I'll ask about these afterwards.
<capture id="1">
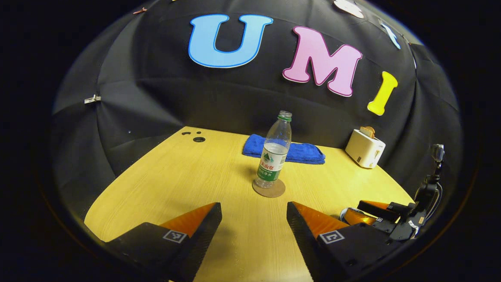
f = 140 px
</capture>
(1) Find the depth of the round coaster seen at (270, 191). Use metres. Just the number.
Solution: 0.363
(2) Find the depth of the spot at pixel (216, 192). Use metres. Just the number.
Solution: 0.338
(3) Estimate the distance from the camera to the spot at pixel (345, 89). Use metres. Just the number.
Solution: 0.494
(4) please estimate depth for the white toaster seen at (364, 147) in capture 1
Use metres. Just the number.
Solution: 0.543
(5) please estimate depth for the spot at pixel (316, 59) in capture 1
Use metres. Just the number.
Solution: 0.423
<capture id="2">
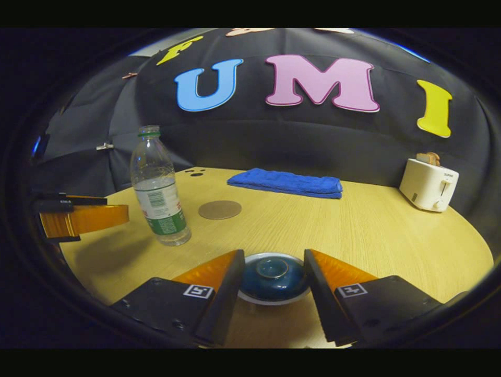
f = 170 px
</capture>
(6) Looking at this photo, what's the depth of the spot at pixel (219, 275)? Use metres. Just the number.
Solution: 0.097
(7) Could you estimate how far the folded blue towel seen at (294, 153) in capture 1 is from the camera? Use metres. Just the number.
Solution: 0.589
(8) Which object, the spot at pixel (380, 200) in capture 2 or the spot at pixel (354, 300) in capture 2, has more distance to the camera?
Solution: spot at pixel (380, 200) in capture 2
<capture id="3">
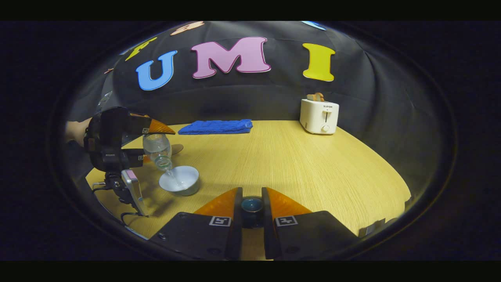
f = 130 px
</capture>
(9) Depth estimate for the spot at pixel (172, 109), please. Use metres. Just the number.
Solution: 0.666
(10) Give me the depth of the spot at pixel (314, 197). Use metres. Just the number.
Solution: 0.205
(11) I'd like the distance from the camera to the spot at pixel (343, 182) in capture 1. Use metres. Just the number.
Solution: 0.433
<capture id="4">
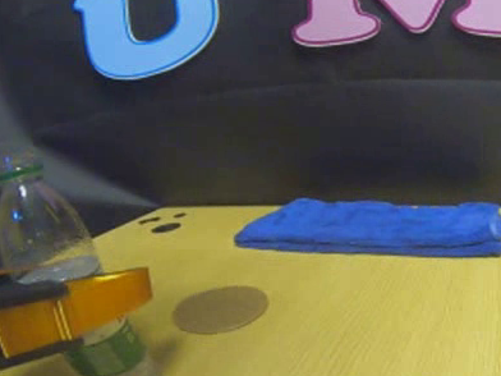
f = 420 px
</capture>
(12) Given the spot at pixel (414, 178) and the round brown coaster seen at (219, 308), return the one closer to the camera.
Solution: round brown coaster seen at (219, 308)
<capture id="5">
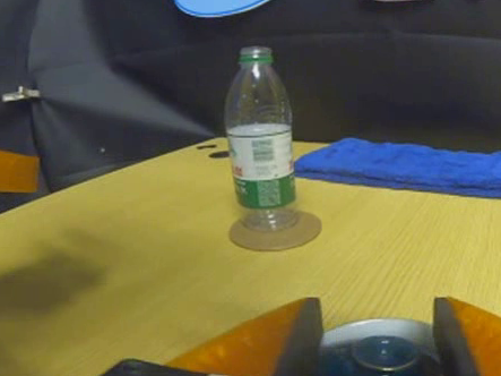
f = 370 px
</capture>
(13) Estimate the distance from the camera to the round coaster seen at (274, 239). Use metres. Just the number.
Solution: 0.384
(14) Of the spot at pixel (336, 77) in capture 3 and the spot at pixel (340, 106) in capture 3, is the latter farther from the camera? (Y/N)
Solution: Y
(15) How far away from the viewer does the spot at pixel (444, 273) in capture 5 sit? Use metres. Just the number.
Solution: 0.268
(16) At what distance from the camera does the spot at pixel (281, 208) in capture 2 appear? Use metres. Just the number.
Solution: 0.392
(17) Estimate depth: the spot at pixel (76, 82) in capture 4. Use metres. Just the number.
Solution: 0.851
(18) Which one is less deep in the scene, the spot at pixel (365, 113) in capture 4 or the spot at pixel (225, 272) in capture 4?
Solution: spot at pixel (225, 272) in capture 4
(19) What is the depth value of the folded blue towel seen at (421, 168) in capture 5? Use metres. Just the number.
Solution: 0.499
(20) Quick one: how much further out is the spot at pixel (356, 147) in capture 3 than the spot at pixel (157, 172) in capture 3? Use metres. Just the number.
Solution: 0.049
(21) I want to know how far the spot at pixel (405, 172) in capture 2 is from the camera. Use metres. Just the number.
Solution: 0.449
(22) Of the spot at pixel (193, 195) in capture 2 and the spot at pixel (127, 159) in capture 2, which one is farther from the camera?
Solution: spot at pixel (127, 159) in capture 2
